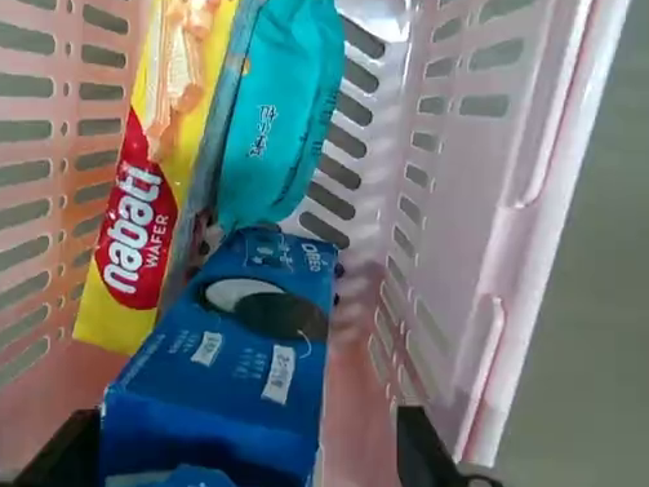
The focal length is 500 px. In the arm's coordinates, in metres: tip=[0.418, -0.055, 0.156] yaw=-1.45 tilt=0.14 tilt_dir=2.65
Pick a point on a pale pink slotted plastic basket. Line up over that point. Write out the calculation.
Pale pink slotted plastic basket: at (590, 118)
Going straight down, the gripper lands at: (254, 411)
Error right in the image ~ 0.091 m
Error up in the image ~ 0.088 m
Image right, in the arm's axes = (cos(yaw), sin(yaw)) = (cos(-1.45), sin(-1.45)) = (0.121, -0.993)
Image up, in the arm's axes = (-sin(yaw), cos(yaw)) = (0.993, 0.121)
Move = error right * image right + error up * image up = 0.091 * (0.121, -0.993) + 0.088 * (0.993, 0.121) = (0.098, -0.080) m
Target = tip + move = (0.418, -0.055) + (0.098, -0.080) = (0.516, -0.135) m
Distance to move = sqrt(0.098**2 + (-0.080)**2) = 0.127 m
Lined up before moving (within 0.02 m)? 0.127 >= 0.02, so no
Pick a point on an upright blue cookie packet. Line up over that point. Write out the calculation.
Upright blue cookie packet: at (222, 397)
Going straight down, the gripper lands at: (254, 411)
Error right in the image ~ -0.006 m
Error up in the image ~ 0.014 m
Image right, in the arm's axes = (cos(yaw), sin(yaw)) = (cos(-1.45), sin(-1.45)) = (0.121, -0.993)
Image up, in the arm's axes = (-sin(yaw), cos(yaw)) = (0.993, 0.121)
Move = error right * image right + error up * image up = -0.006 * (0.121, -0.993) + 0.014 * (0.993, 0.121) = (0.013, 0.008) m
Target = tip + move = (0.418, -0.055) + (0.013, 0.008) = (0.431, -0.047) m
Distance to move = sqrt(0.013**2 + 0.008**2) = 0.015 m
Lined up before moving (within 0.02 m)? 0.015 < 0.02, so yes
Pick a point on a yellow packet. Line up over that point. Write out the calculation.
Yellow packet: at (168, 144)
Going straight down, the gripper lands at: (254, 411)
Error right in the image ~ -0.039 m
Error up in the image ~ 0.079 m
Image right, in the arm's axes = (cos(yaw), sin(yaw)) = (cos(-1.45), sin(-1.45)) = (0.121, -0.993)
Image up, in the arm's axes = (-sin(yaw), cos(yaw)) = (0.993, 0.121)
Move = error right * image right + error up * image up = -0.039 * (0.121, -0.993) + 0.079 * (0.993, 0.121) = (0.074, 0.048) m
Target = tip + move = (0.418, -0.055) + (0.074, 0.048) = (0.492, -0.007) m
Distance to move = sqrt(0.074**2 + 0.048**2) = 0.088 m
Lined up before moving (within 0.02 m)? 0.088 >= 0.02, so no
